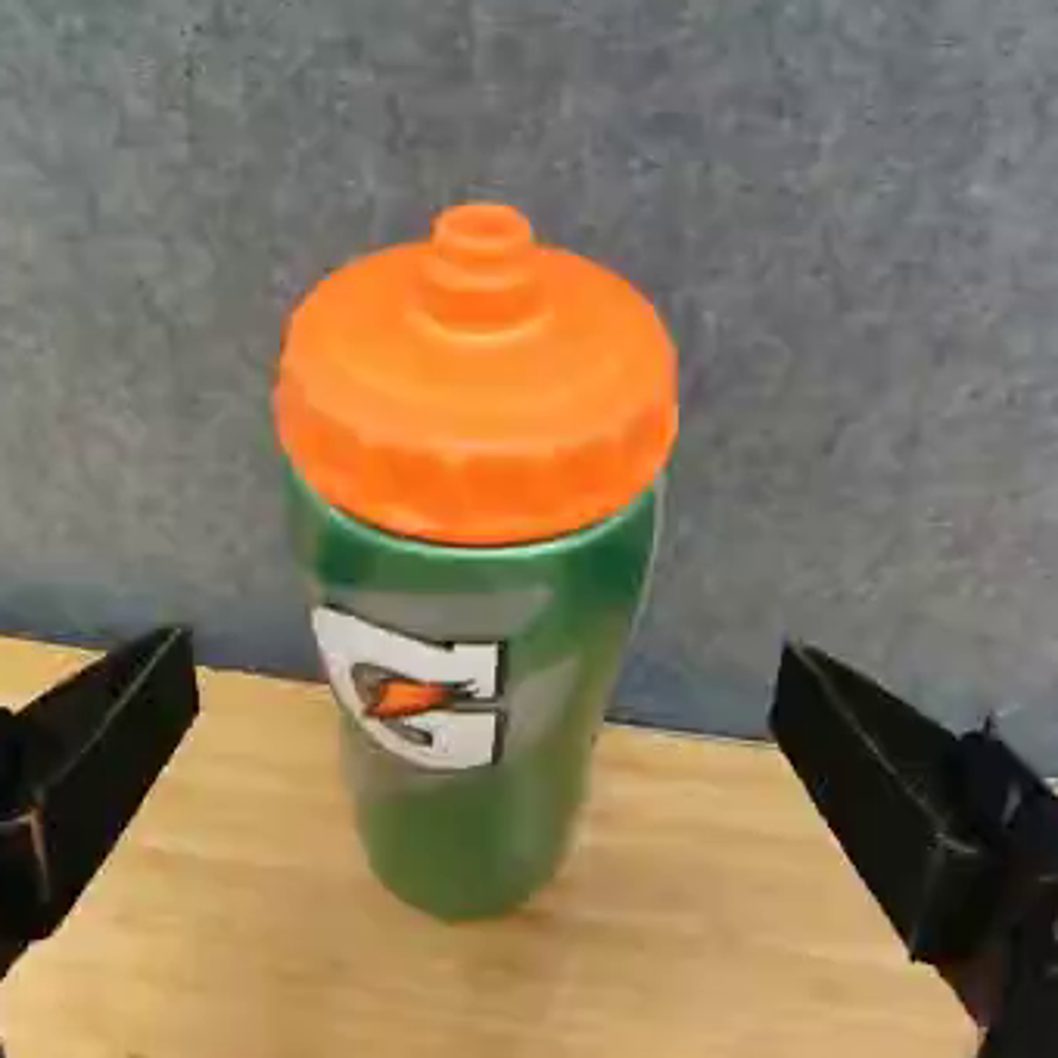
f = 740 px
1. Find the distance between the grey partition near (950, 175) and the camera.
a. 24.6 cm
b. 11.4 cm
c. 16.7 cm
c
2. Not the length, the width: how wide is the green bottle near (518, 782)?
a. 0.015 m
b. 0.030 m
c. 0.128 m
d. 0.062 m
d
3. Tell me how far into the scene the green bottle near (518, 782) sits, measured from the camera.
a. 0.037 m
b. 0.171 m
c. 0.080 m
b
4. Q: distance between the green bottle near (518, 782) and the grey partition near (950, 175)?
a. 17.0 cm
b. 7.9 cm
a
